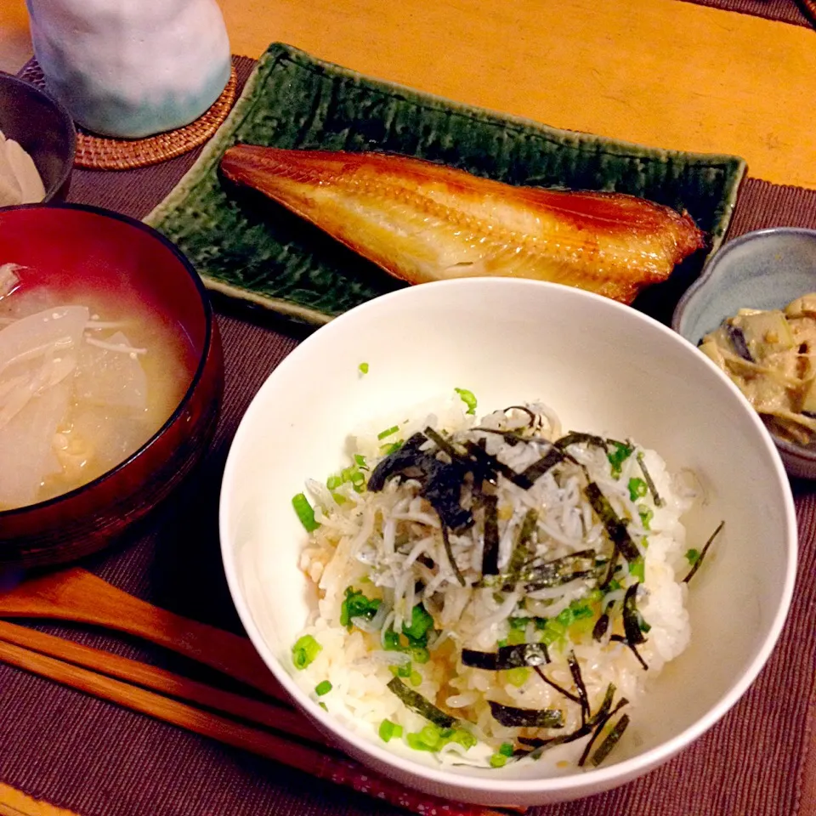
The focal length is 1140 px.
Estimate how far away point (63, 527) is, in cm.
34.1
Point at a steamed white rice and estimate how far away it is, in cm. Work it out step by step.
Location: (489, 617)
Edges: (312, 617), (686, 549)
Apparent size = √((686 - 312)² + (617 - 549)²) = 380 px
Real size ≈ 11.5 cm
Depth = focal length · real size / apparent size = 1140 · 11.5 / 380 = 34.5 cm
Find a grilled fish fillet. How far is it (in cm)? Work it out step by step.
Location: (469, 219)
Edges: (224, 175), (700, 246)
Apparent size = √((700 - 224)² + (246 - 175)²) = 481 px
Real size ≈ 20.0 cm
Depth = focal length · real size / apparent size = 1140 · 20.0 / 481 = 47.4 cm
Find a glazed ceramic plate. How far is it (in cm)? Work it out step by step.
Location: (409, 128)
Edges: (171, 192), (745, 167)
Apparent size = √((745 - 171)² + (192 - 167)²) = 575 px
Real size ≈ 25.3 cm
Depth = focal length · real size / apparent size = 1140 · 25.3 / 575 = 50.2 cm
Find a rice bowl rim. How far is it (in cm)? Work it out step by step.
Location: (449, 775)
Edges: (257, 393), (721, 716)
Apparent size = √((721 - 257)² + (716 - 393)²) = 565 px
Real size ≈ 15.6 cm
Depth = focal length · real size / apparent size = 1140 · 15.6 / 565 = 31.5 cm
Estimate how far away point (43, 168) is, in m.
0.469
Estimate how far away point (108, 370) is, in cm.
39.4
